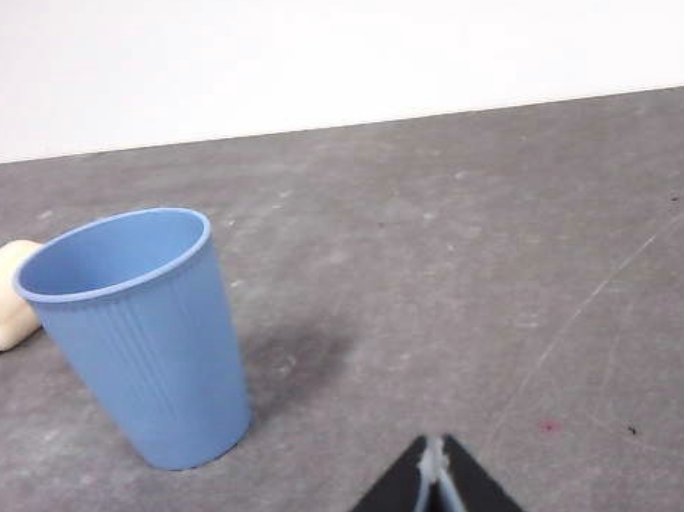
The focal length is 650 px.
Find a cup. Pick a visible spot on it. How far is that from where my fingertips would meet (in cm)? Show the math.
Where the fingertips would meet: at (434, 451), depth ≈ 13.4 cm
Cup: at (124, 290), depth ≈ 24.9 cm
Forward = object depth - fingertip depth = 24.9 - 13.4 = 11.5 cm
Right of the fingertips ≈ -11.7 cm
Down from the fingertips ≈ -3.9 cm
Total distance = sqrt(forward^2 + right^2 + down^2) = sqrt(11.5^2 + (-11.7)^2 + (-3.9)^2) = 16.9 cm
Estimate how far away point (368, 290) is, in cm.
43.5
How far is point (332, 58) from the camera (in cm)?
71.9
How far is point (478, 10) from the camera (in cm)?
67.0
